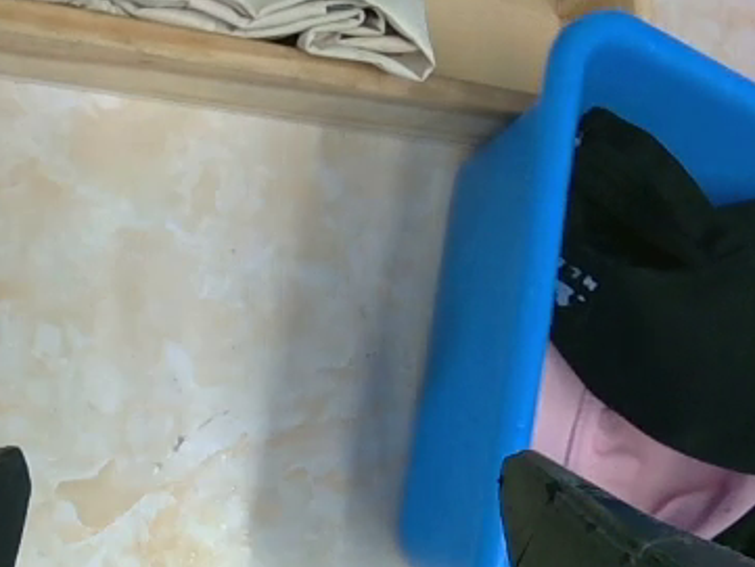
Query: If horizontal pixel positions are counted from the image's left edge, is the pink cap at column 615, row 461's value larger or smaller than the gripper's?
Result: Larger.
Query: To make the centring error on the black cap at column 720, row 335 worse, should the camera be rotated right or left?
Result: Left.
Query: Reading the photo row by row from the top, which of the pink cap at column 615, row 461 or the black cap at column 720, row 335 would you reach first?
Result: The black cap.
